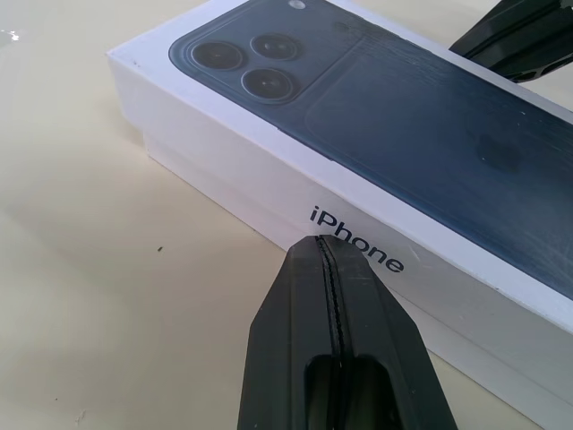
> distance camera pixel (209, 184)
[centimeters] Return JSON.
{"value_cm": 12.2}
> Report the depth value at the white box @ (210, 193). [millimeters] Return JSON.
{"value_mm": 126}
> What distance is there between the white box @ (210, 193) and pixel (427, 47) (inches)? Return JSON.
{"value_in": 3.8}
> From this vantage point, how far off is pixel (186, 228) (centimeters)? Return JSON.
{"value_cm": 12.4}
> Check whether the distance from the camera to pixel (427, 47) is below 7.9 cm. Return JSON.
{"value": false}
